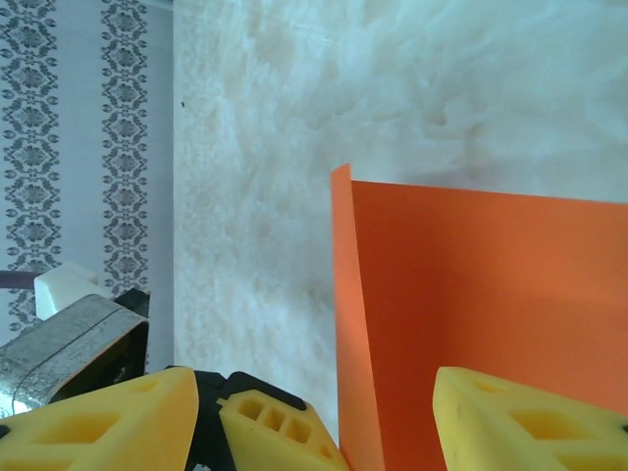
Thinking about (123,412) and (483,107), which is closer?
(123,412)

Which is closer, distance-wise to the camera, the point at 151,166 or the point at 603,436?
the point at 603,436

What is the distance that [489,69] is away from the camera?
0.483 ft

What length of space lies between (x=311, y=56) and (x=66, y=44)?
0.558m

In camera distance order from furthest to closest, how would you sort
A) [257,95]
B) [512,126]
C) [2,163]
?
[2,163]
[257,95]
[512,126]

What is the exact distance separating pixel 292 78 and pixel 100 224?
503mm

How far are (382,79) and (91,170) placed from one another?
0.590m

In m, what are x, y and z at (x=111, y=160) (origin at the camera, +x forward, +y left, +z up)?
(0.643, 0.341, 0.133)

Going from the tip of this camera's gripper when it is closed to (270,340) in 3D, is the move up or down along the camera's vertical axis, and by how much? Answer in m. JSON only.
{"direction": "down", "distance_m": 0.049}

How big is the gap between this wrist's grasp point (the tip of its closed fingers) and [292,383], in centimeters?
21.2

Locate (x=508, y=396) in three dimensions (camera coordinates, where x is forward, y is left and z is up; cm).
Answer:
(7.3, -3.7, -3.0)

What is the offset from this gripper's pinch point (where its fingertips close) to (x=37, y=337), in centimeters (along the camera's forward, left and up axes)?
(1.1, 7.7, 0.9)

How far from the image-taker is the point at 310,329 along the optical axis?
0.267 m

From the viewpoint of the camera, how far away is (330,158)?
0.794 ft

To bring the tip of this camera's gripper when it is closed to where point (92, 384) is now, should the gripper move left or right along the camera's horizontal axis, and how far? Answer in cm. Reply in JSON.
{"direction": "left", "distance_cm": 6.2}

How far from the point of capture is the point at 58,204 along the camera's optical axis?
610 millimetres

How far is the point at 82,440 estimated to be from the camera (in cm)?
7.2

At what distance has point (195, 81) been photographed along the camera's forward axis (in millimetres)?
509

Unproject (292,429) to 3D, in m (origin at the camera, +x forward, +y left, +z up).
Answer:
(0.161, 0.009, -0.080)

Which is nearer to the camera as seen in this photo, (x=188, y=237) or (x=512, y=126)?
(x=512, y=126)

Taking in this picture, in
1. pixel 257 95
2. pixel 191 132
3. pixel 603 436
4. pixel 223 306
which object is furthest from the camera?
pixel 191 132

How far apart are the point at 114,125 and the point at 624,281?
0.711 meters

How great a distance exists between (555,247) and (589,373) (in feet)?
0.129

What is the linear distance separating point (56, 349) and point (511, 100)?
0.167 meters

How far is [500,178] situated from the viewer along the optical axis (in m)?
0.144

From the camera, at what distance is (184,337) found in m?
0.583

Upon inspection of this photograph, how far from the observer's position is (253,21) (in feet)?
1.121
